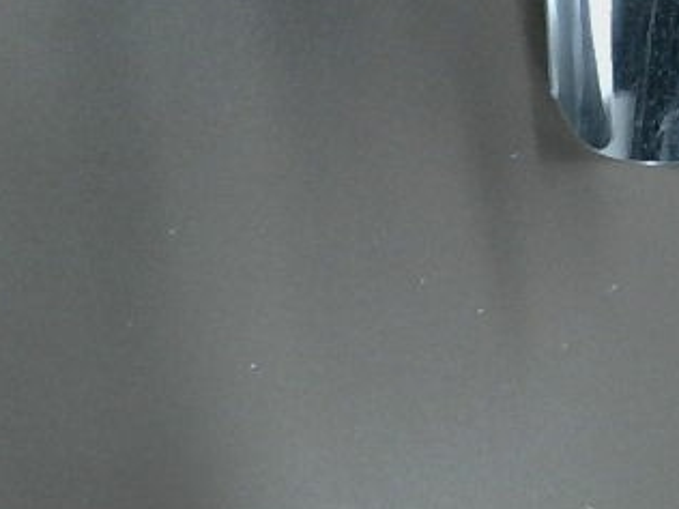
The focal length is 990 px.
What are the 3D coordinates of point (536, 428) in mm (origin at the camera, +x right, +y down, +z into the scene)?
(58, 52, 290)

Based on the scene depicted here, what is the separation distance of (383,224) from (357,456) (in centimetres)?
6.9

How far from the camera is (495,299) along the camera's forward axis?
0.289 m

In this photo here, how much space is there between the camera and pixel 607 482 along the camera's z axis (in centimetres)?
29.1

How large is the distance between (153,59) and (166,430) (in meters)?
0.106

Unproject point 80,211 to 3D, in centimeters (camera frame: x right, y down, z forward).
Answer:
(-7.3, -1.2, 28.7)

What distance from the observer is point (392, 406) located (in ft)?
0.949

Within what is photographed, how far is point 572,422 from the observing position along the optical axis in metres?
0.290

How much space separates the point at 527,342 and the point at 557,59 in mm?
81

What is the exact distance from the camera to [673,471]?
0.291m

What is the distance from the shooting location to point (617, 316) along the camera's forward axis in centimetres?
29.0

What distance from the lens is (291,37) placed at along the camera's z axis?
0.287 metres

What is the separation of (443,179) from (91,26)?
10.7 cm

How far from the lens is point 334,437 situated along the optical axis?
11.39 inches

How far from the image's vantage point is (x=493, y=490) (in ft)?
0.952

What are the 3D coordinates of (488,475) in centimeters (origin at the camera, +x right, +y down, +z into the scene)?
(4.4, 6.6, 29.0)

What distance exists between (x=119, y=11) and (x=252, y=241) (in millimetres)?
73

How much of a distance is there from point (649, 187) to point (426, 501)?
0.373 feet
